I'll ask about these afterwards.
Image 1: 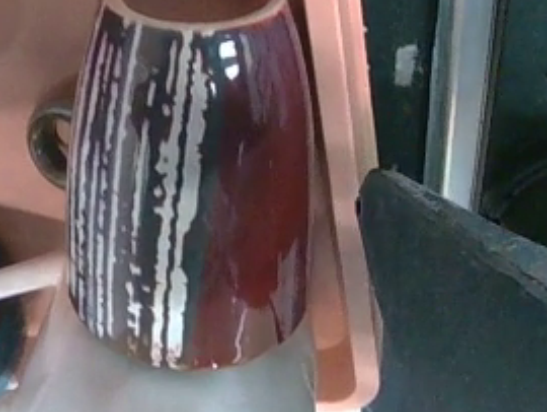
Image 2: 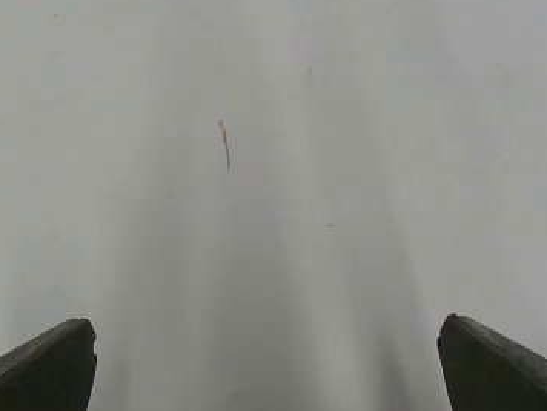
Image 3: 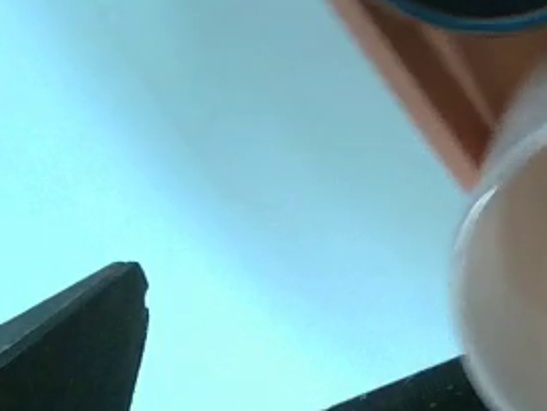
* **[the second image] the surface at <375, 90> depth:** 0.262 metres
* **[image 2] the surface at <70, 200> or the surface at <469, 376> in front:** The surface at <469, 376>
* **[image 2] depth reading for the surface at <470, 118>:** 0.249 metres
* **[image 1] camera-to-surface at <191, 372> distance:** 0.204 metres
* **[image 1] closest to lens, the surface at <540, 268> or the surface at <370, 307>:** The surface at <540, 268>
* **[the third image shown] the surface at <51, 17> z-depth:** 0.288 metres
